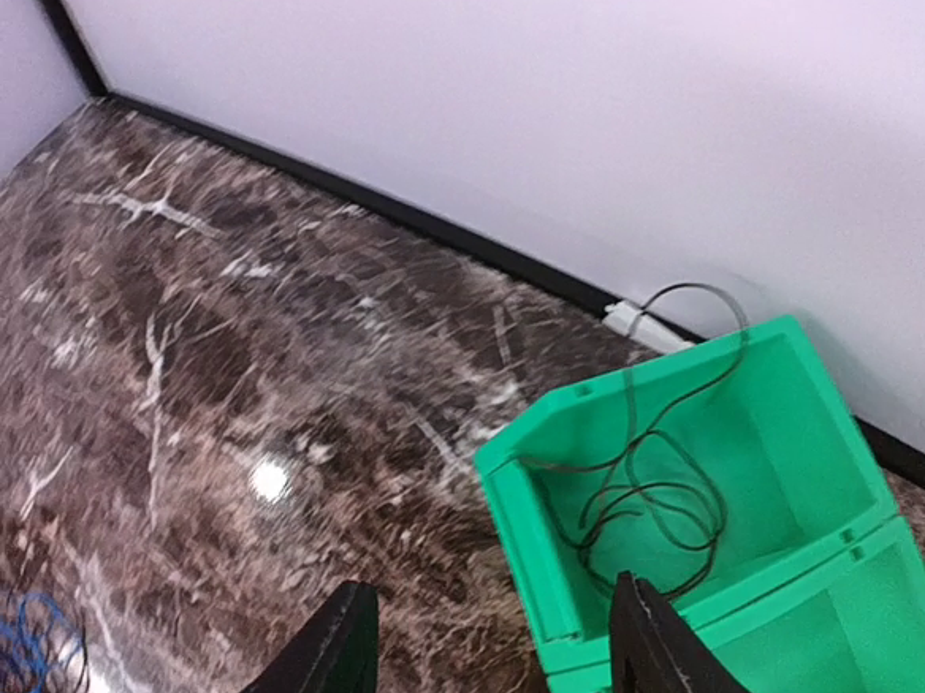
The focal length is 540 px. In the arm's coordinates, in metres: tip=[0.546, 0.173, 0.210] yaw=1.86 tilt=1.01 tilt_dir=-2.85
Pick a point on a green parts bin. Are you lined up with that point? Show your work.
Green parts bin: pixel (849, 638)
Spot straight below the gripper: (499, 628)
Gap right in the picture ≈ 0.199 m
Gap up in the picture ≈ -0.031 m
Picture right, in the arm's axes = (cos(yaw), sin(yaw)) = (cos(1.86), sin(1.86)) = (-0.285, 0.958)
Picture up, in the arm's axes = (-sin(yaw), cos(yaw)) = (-0.958, -0.285)
Move = gap right × picture right + gap up × picture up = 0.199 × (-0.285, 0.958) + (-0.031) × (-0.958, -0.285) = (-0.027, 0.199) m
Goal = tip + move = (0.546, 0.173) + (-0.027, 0.199) = (0.519, 0.372) m
Distance to move = √((-0.027)² + 0.199²) = 0.201 m
Lined up (within 0.02 m)? 0.201 ≥ 0.02, so no
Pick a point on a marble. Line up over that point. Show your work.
Marble: pixel (258, 378)
Spot straight below the gripper: (499, 628)
Gap right in the picture ≈ -0.159 m
Gap up in the picture ≈ 0.150 m
Picture right, in the arm's axes = (cos(yaw), sin(yaw)) = (cos(1.86), sin(1.86)) = (-0.285, 0.958)
Picture up, in the arm's axes = (-sin(yaw), cos(yaw)) = (-0.958, -0.285)
Move = gap right × picture right + gap up × picture up = -0.159 × (-0.285, 0.958) + 0.150 × (-0.958, -0.285) = (-0.098, -0.195) m
Goal = tip + move = (0.546, 0.173) + (-0.098, -0.195) = (0.448, -0.022) m
Distance to move = √((-0.098)² + (-0.195)²) = 0.218 m
Already lined up (within 0.02 m)? 0.218 ≥ 0.02, so no
